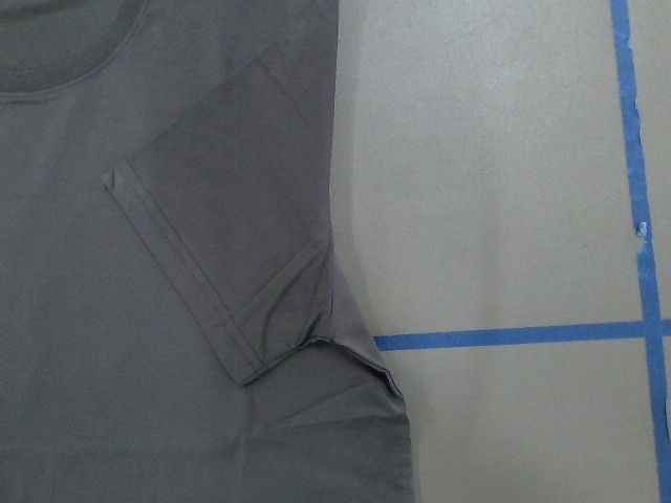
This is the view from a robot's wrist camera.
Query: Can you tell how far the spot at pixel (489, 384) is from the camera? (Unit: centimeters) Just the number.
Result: 29.6
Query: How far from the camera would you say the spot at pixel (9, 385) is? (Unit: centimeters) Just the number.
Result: 33.6
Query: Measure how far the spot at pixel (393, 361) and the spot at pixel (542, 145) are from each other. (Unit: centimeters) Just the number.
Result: 16.3
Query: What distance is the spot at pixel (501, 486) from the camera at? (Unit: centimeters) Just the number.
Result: 29.2
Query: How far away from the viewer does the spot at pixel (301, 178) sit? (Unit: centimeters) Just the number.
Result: 31.9
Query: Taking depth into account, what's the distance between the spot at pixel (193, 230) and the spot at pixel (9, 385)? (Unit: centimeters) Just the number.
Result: 17.0
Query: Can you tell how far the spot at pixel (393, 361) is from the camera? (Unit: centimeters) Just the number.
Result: 30.5
